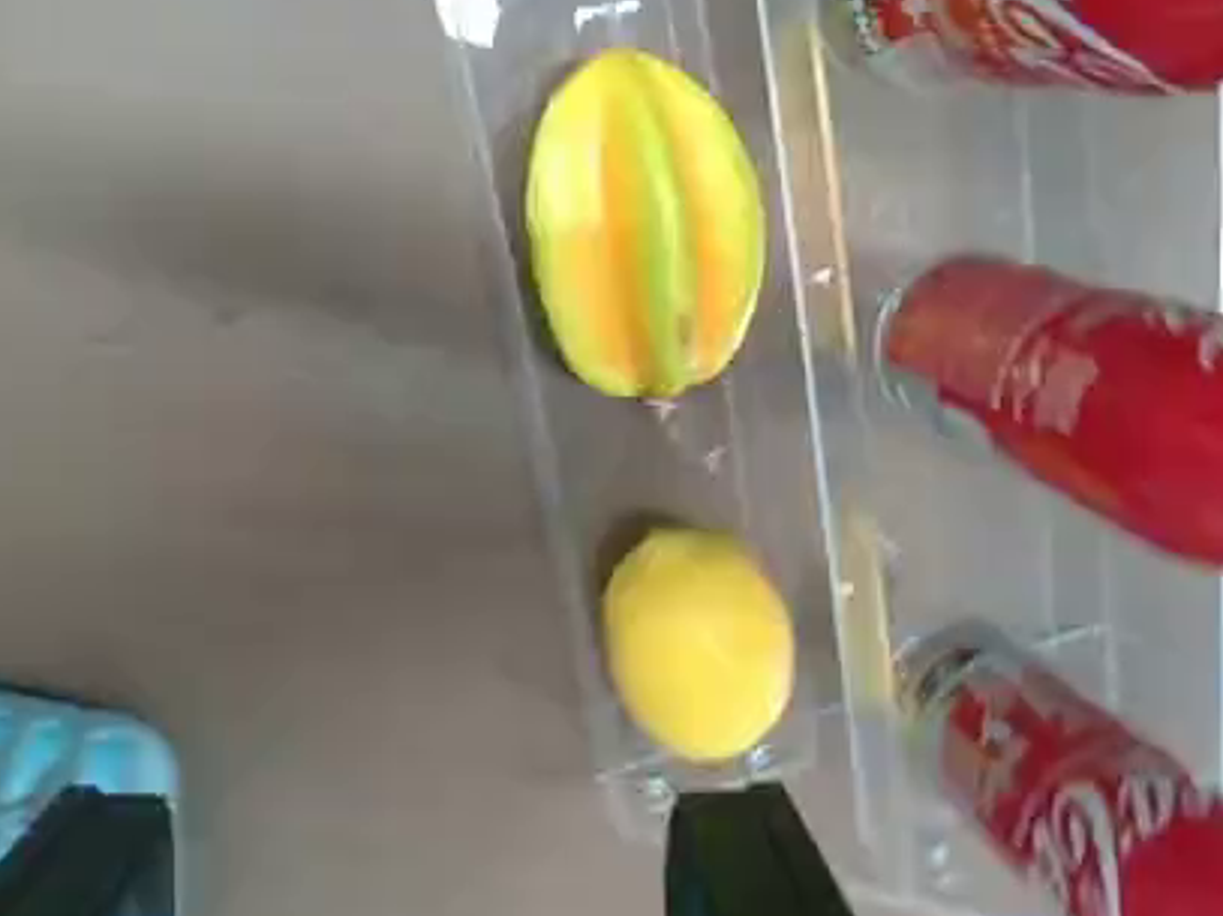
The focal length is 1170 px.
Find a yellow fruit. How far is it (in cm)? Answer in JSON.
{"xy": [644, 184], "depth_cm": 32.3}
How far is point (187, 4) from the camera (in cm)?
34.5
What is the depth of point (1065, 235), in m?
0.420
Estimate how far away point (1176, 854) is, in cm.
26.2
